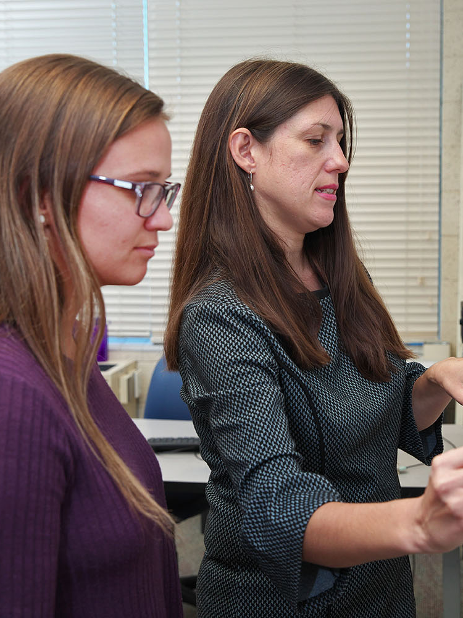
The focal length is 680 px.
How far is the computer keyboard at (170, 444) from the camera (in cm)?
240.2
